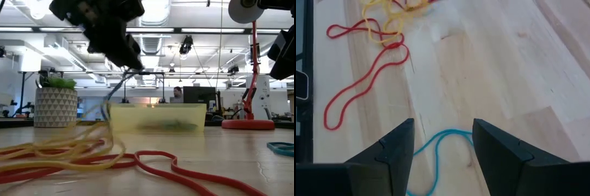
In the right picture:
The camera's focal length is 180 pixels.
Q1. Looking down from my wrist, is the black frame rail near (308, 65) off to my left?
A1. yes

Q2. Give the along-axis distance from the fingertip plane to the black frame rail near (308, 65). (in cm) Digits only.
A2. 17.8

